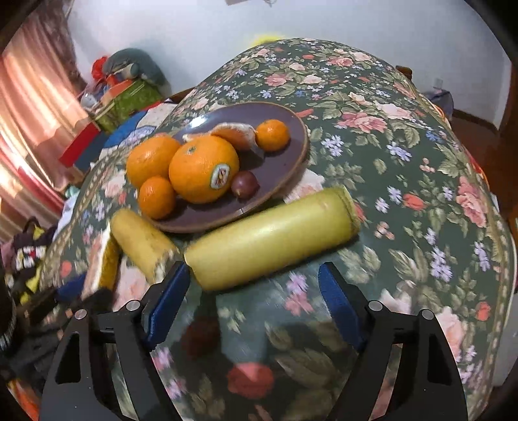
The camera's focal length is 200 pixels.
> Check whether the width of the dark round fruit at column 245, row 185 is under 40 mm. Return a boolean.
true
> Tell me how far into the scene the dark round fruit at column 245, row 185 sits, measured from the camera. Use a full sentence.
Seen from the camera, the dark round fruit at column 245, row 185 lies at a depth of 151 mm.
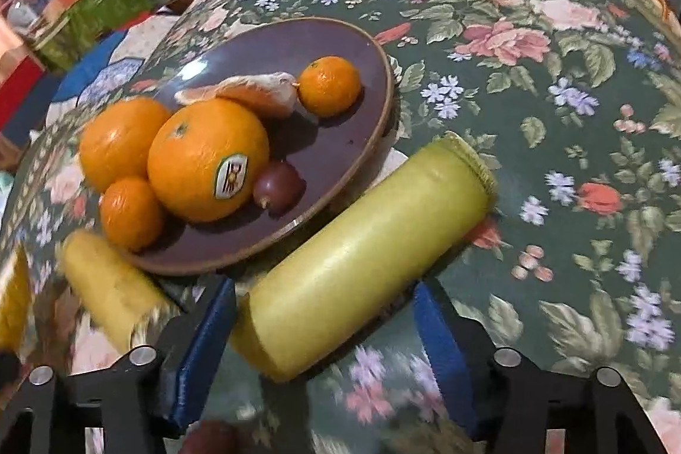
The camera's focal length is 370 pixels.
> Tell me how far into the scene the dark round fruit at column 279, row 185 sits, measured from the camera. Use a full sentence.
Seen from the camera, the dark round fruit at column 279, row 185 lies at a depth of 156 mm.
